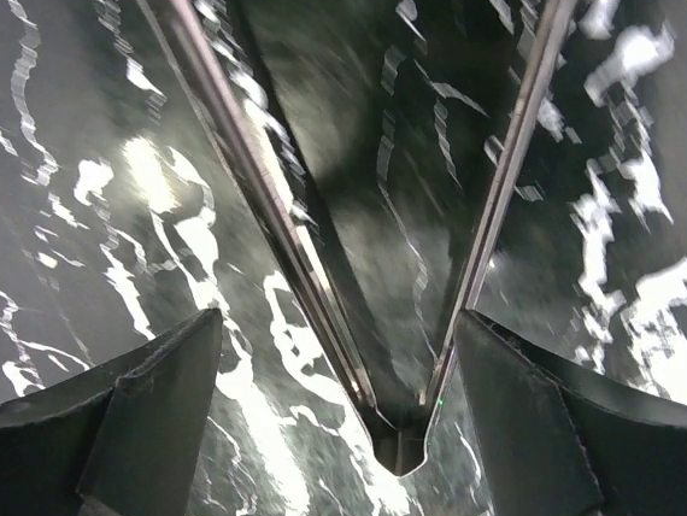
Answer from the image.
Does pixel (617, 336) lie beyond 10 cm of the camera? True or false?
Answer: true
